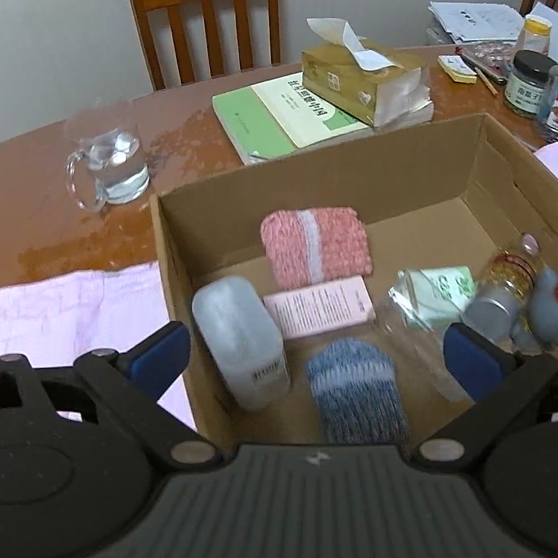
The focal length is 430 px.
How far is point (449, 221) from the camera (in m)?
0.399
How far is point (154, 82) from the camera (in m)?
0.980
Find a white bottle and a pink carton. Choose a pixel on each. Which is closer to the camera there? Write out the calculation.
White bottle: at (240, 340), depth ≈ 23.7 cm
Pink carton: at (320, 305), depth ≈ 30.9 cm
Comparison: 23.7 < 30.9
Answer: white bottle
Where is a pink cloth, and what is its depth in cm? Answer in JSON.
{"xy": [38, 317], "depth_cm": 32.3}
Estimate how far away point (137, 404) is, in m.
0.072
